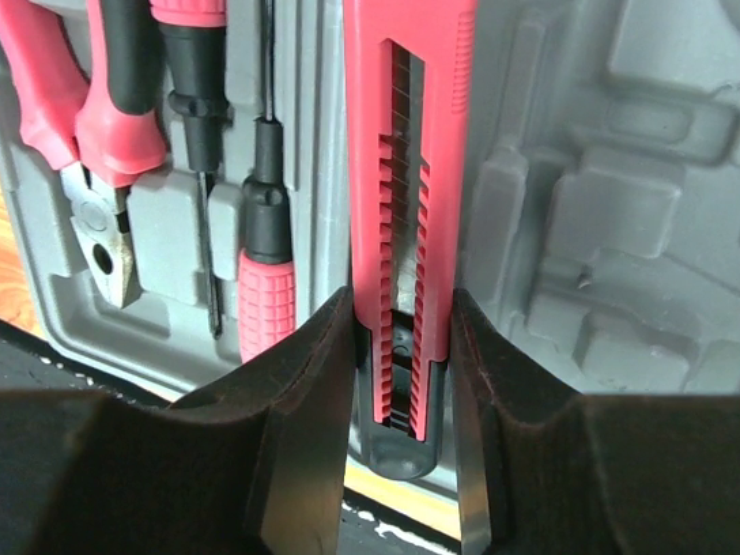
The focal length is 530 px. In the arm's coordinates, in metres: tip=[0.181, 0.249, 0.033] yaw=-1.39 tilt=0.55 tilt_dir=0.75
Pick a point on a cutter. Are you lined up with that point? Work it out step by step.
Cutter: pixel (404, 114)
Going straight down, the gripper lands at: (404, 302)
Gap right in the picture ≈ 0.010 m
Gap up in the picture ≈ 0.057 m
Picture right, in the arm's axes = (cos(yaw), sin(yaw)) = (cos(-1.39), sin(-1.39)) = (0.180, -0.984)
Picture up, in the arm's axes = (-sin(yaw), cos(yaw)) = (0.984, 0.180)
Move = gap right × picture right + gap up × picture up = 0.010 × (0.180, -0.984) + 0.057 × (0.984, 0.180) = (0.058, 0.000) m
Target = tip + move = (0.181, 0.249) + (0.058, 0.000) = (0.239, 0.249) m
Length of the move = √(0.058² + 0.000²) = 0.058 m
Lined up (within 0.02 m)? 0.058 ≥ 0.02, so no
